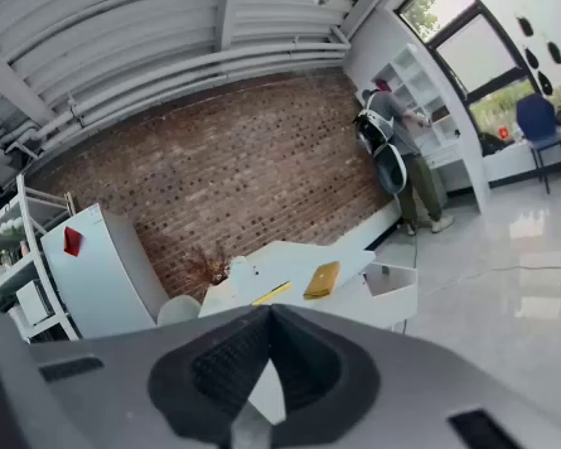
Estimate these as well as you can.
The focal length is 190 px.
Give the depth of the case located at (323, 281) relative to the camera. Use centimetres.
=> about 51.1 centimetres
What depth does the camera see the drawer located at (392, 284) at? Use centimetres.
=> about 73.6 centimetres
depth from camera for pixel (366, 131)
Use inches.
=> about 65.4 inches
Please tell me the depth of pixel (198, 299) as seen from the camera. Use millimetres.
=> about 1611 millimetres
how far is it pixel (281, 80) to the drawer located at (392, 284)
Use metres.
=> about 2.539 metres
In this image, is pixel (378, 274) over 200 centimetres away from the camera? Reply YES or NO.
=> NO
